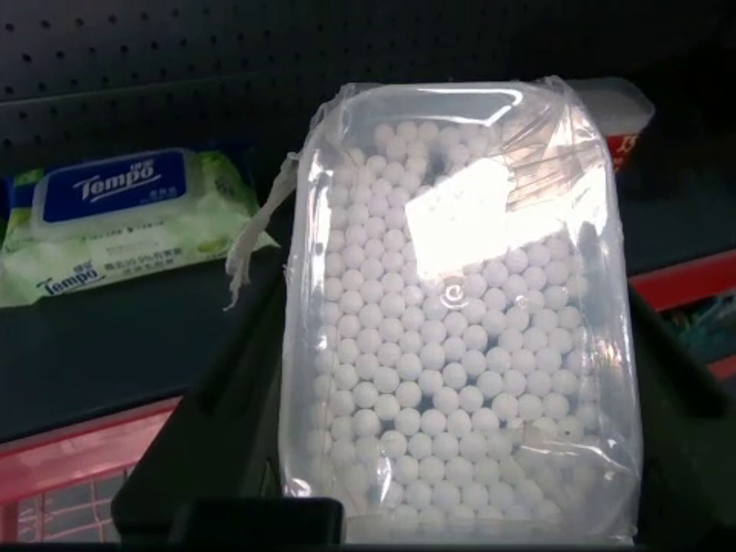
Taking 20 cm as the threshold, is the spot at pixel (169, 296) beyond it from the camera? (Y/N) Y
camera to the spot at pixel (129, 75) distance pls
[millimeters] 481 mm
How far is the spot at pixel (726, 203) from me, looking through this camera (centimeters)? 49.1 cm
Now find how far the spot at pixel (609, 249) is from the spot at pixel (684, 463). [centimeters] 4.2 cm
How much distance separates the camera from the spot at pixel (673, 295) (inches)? 17.6 in
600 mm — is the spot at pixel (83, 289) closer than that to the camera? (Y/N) Y
